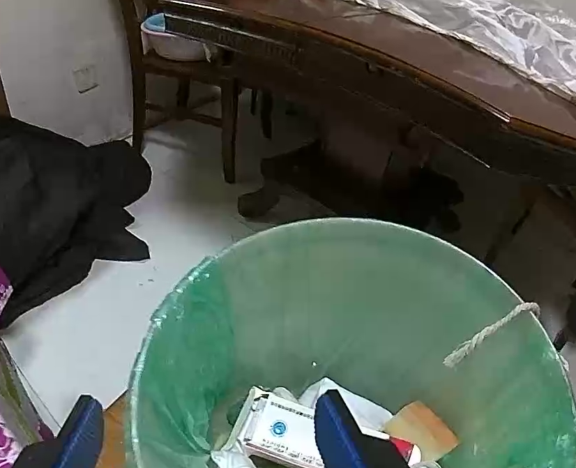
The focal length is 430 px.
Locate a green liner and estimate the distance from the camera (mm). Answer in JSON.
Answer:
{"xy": [346, 286], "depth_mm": 293}

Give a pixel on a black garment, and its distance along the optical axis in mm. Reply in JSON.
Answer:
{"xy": [38, 202], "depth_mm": 1063}

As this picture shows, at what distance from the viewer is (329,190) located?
119.4 cm

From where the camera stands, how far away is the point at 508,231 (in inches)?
51.81

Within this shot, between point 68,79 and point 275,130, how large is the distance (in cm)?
85.8

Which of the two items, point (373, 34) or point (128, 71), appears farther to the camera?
point (128, 71)

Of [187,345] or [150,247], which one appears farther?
[150,247]

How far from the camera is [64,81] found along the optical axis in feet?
4.262

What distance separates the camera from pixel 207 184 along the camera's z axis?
1.480 m

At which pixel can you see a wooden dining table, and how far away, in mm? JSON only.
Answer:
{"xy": [416, 70], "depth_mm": 485}

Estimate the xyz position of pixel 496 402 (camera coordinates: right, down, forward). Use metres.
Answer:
(0.152, 0.109, 0.258)

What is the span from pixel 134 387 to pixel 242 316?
4.34 inches

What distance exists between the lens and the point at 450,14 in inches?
26.32

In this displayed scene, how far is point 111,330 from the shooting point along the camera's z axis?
1016 mm

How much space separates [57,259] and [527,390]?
117.0 cm

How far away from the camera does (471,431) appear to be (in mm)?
278

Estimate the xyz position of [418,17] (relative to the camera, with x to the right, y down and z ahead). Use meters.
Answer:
(0.250, -0.399, 0.686)

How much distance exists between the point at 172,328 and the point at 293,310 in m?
0.110

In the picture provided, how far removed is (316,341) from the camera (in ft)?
1.024

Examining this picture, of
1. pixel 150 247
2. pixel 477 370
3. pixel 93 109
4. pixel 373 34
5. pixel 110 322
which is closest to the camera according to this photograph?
pixel 477 370
